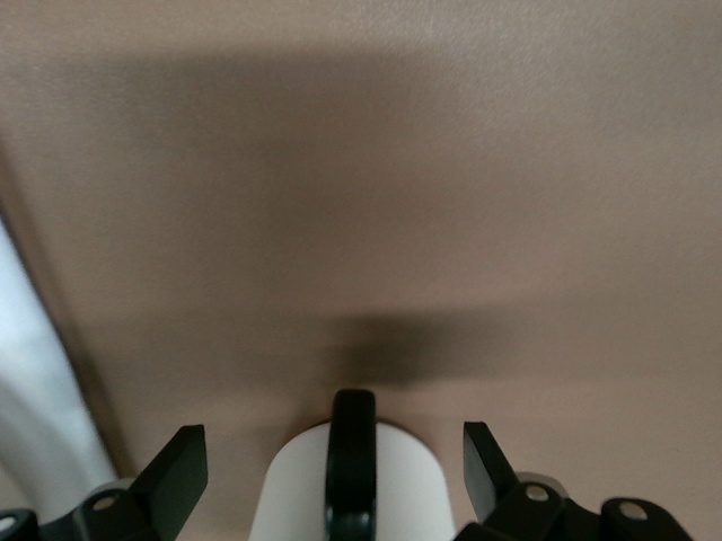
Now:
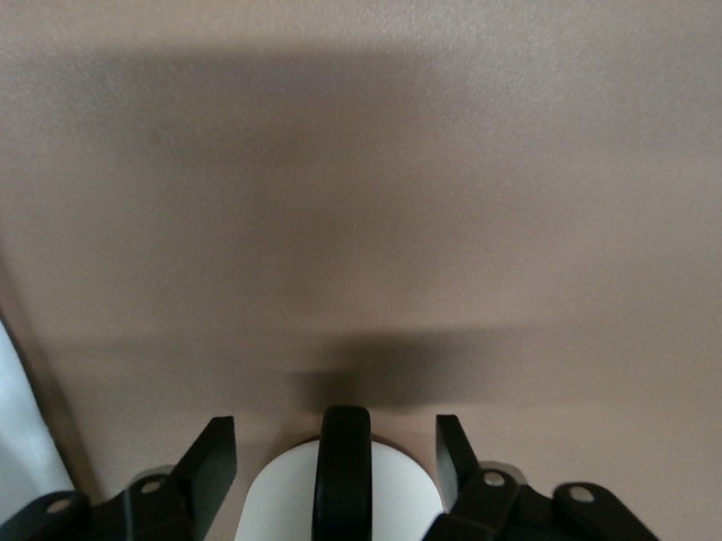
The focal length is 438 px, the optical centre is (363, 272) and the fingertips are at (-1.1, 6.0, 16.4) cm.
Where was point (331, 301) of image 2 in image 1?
[340, 285]
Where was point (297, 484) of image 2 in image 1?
[312, 471]
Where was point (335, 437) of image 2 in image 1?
[343, 425]
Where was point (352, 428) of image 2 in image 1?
[359, 416]
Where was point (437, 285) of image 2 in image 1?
[444, 269]
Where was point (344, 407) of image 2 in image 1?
[352, 391]
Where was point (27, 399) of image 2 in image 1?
[67, 376]
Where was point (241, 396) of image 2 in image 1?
[256, 374]
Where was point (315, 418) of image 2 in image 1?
[328, 400]
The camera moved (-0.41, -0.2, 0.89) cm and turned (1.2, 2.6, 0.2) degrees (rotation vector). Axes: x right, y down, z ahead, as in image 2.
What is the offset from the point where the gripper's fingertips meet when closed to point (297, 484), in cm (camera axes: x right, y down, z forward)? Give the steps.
Match in image 1: (312, 471)
Lens distortion: small
Corrected for the turn = (312, 471) rotated by (-1.2, -2.6, -0.2) degrees = (292, 484)
Disparity in x = 292 − 297 = -5 px, too small to triangulate
Depth by eye ≈ 16.7 cm
Right of the camera = (x − centre x) × depth / focal length = (297 − 363) × 16.7 / 438 = -2.5 cm
Down from the camera = (y − centre y) × depth / focal length = (484 − 272) × 16.7 / 438 = 8.1 cm
Offset = (right, down, depth) − fingertips = (-2.5, 8.1, 16.7) − (-1.1, 6.0, 16.4) = (-1.4, 2.1, 0.3) cm
Is that point where the fingertips would close? no
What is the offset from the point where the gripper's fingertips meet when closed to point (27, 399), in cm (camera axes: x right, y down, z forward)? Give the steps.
Match in image 1: (67, 376)
Lens distortion: small
Corrected for the turn = (67, 376) rotated by (-1.2, -2.6, -0.2) degrees = (36, 390)
Disparity in x = 36 − 27 = 9 px, too small to triangulate
Depth by eye ≈ 17.7 cm
Right of the camera ≈ -13.8 cm
Down from the camera ≈ 5.2 cm
Offset = (right, down, depth) − fingertips = (-13.8, 5.2, 17.7) − (-1.1, 6.0, 16.4) = (-12.7, -0.8, 1.3) cm
Is that point where the fingertips would close? no
